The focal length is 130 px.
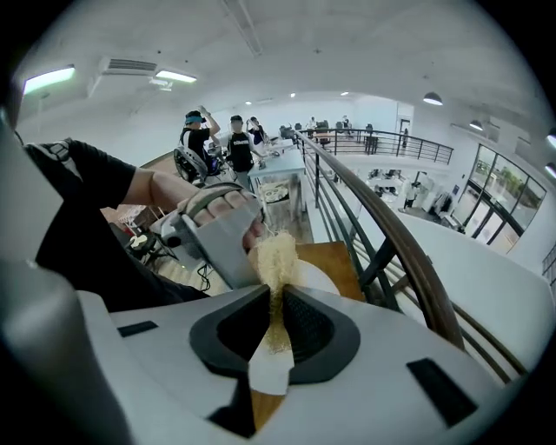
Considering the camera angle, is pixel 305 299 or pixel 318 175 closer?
pixel 305 299

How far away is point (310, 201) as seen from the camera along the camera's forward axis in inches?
83.66

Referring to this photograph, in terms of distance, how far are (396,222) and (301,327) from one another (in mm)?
501

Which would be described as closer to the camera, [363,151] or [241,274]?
[241,274]

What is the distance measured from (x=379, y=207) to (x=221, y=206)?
0.576m

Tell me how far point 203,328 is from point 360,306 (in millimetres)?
83

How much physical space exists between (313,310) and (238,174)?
2301 millimetres

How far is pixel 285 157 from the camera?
2.157m

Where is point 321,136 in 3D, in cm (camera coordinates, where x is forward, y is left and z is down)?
(395.8, -164.7, -300.1)

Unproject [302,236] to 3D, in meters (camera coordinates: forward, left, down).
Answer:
(1.830, -0.398, 0.213)

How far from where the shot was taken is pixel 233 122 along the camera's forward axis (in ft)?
5.648

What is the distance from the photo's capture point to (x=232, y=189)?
0.508 ft

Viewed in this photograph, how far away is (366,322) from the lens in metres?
0.045

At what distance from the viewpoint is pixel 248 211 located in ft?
0.446

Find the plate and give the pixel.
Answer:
[320, 280]

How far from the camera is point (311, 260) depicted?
644 millimetres

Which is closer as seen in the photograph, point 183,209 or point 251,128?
point 183,209

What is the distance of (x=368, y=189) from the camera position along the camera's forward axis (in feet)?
1.767
